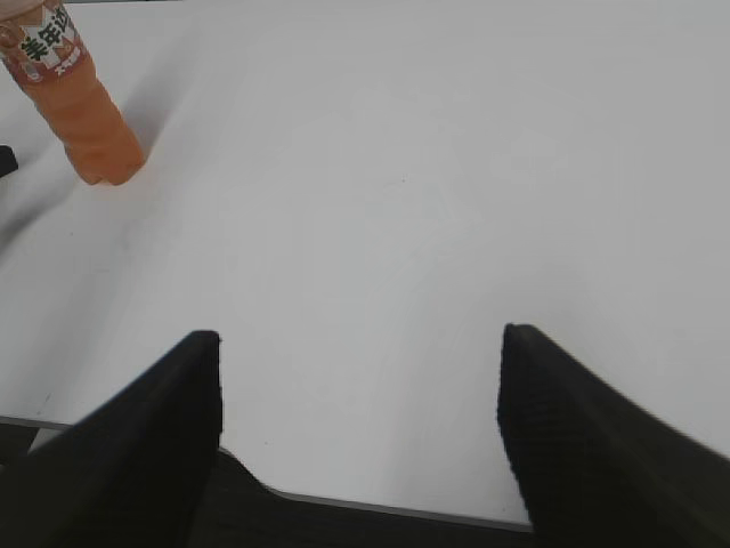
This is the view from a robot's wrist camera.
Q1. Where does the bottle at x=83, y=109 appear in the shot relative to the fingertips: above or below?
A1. Above.

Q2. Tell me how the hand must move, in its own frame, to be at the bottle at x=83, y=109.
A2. Left 18.2 centimetres; up 0.4 centimetres; forward 29.3 centimetres.

